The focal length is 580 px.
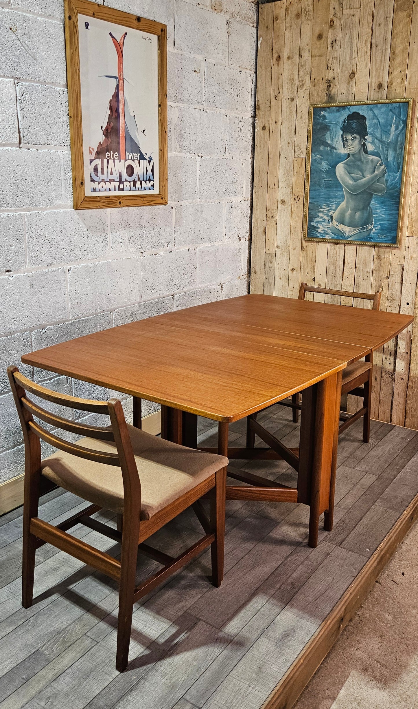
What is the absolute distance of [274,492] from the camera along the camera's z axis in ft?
7.39

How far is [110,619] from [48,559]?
0.42 meters

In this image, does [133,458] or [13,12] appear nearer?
[133,458]

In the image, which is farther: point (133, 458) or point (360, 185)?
point (360, 185)

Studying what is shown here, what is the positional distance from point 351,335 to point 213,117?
1698 millimetres

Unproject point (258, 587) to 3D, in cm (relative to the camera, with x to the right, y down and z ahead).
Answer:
(17, 80, 200)

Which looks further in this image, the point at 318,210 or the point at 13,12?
the point at 318,210

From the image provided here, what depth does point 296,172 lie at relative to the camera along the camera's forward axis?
11.7 feet

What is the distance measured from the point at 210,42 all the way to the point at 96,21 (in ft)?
2.92

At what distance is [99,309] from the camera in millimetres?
2797

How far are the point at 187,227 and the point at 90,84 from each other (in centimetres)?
95

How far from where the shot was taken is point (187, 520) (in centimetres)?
238

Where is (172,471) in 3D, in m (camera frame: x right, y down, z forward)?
(-0.11, 0.35, 1.76)

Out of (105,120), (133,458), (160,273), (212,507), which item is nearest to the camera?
(133,458)

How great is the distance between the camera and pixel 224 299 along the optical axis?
10.3 ft

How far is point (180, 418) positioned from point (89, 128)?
1.34 metres

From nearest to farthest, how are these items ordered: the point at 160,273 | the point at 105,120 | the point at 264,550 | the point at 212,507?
the point at 212,507 → the point at 264,550 → the point at 105,120 → the point at 160,273

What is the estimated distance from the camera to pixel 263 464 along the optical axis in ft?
9.48

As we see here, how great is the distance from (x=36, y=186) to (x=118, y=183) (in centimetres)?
49

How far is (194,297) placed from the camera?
3.44 m

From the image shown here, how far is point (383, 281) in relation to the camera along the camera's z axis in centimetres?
332

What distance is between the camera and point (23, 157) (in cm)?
231

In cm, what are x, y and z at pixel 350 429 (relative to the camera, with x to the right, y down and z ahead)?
(81, 43, 335)
